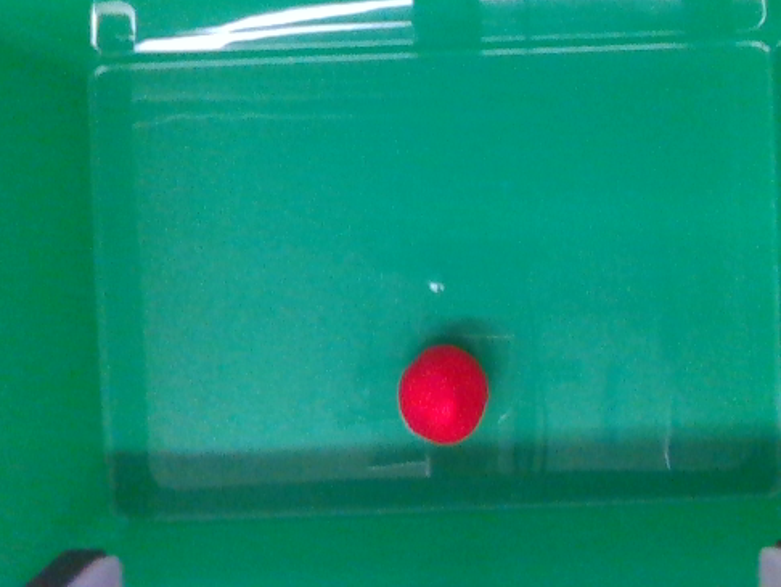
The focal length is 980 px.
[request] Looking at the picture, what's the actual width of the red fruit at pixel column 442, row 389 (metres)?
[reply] roughly 0.029 metres
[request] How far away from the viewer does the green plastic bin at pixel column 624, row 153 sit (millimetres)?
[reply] roughly 325 millimetres
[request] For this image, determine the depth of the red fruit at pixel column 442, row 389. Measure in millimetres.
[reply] roughly 314 millimetres
